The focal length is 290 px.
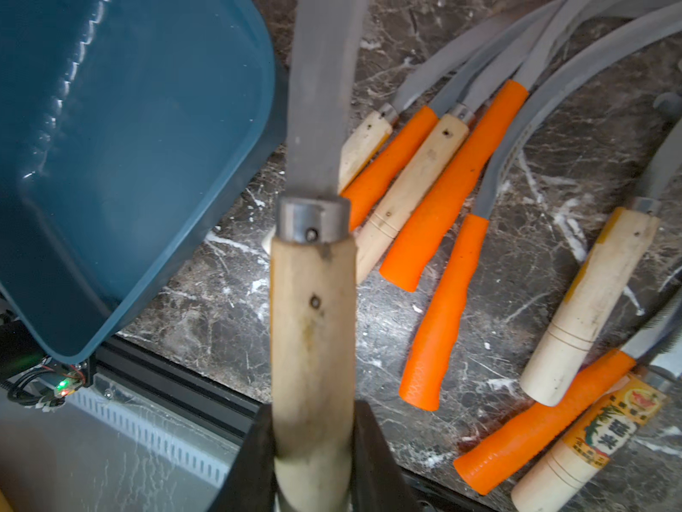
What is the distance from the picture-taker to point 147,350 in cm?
33.0

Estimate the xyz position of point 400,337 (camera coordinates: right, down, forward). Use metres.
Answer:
(0.049, 0.065, 0.253)

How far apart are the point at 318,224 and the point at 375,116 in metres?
0.168

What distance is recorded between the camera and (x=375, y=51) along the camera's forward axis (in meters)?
0.215

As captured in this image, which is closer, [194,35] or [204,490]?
[194,35]

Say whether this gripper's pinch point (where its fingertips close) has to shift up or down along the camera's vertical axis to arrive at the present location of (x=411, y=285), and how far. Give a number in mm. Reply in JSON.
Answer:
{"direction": "up", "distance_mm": 29}

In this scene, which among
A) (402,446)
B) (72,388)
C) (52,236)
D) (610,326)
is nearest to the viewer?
(610,326)

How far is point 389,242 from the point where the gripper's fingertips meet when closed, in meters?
0.145

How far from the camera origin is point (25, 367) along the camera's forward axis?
1.094 ft

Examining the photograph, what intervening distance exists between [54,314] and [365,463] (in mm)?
378

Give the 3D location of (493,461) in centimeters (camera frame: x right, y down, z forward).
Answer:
(11.8, 14.9, 23.7)

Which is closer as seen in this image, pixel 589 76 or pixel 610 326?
pixel 589 76

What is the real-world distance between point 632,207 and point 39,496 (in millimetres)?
824

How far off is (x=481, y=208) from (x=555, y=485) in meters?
0.196

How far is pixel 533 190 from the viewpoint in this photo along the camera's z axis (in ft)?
0.693

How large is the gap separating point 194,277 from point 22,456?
19.48 inches

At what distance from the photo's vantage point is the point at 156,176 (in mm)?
269

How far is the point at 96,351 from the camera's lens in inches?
13.72

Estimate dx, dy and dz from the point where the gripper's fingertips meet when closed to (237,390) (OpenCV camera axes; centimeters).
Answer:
(-10.5, 8.6, 20.7)

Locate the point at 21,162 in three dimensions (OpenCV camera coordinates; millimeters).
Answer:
(-366, -100, 293)

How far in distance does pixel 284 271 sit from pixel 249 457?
43 millimetres

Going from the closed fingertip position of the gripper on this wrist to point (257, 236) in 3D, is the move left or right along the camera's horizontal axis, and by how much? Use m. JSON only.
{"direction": "left", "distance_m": 0.071}

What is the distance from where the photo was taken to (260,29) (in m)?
0.157

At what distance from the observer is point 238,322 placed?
0.937 feet

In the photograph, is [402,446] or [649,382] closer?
[649,382]

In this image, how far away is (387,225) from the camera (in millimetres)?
212

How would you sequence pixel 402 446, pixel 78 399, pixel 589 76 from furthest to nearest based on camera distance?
pixel 78 399, pixel 402 446, pixel 589 76
